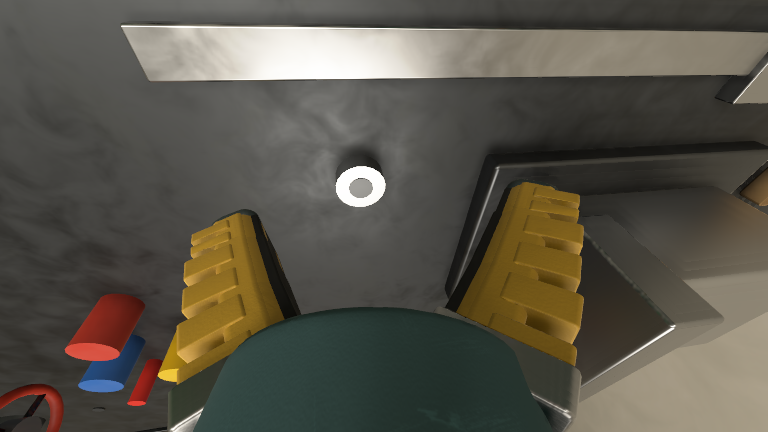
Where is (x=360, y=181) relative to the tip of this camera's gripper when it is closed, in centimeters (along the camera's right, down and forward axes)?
(-3.1, -5.3, 25.5)

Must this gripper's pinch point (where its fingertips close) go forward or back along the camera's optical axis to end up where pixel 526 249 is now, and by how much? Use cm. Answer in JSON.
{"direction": "back", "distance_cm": 4.4}

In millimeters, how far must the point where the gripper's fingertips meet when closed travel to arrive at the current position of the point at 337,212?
338

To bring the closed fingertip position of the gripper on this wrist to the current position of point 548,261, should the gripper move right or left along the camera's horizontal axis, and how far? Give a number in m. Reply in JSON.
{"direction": "right", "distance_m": 0.043}

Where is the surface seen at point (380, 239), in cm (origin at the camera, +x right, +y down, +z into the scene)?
(-0.7, 4.4, 50.7)

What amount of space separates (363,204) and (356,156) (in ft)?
0.232

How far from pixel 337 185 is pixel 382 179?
2.46 inches

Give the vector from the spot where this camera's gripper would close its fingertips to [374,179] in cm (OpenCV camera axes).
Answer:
(-1.2, -5.6, 25.8)

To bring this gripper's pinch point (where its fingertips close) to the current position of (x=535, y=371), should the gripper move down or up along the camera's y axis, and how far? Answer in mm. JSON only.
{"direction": "down", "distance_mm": 22}

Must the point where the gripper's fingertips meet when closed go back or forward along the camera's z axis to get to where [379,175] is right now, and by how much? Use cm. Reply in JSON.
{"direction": "forward", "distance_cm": 25.5}

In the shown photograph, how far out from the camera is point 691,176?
457mm

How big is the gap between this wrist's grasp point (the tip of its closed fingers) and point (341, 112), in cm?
26.5

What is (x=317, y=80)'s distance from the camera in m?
0.312

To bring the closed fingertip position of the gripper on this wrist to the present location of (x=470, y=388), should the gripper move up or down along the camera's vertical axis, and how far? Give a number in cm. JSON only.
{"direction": "down", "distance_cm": 1.9}

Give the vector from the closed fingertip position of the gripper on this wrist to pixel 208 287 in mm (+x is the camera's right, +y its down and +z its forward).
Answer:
(-49, 15, -40)

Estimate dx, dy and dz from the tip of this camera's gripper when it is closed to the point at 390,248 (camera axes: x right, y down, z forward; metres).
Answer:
(0.014, 0.058, 0.410)

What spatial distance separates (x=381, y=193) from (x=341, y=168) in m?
0.067

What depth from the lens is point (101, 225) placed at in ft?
1.308

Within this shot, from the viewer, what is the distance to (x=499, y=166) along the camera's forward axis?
38.6cm

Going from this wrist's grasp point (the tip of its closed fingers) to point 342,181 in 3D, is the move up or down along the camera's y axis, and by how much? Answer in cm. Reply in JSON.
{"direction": "up", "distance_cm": 5.2}
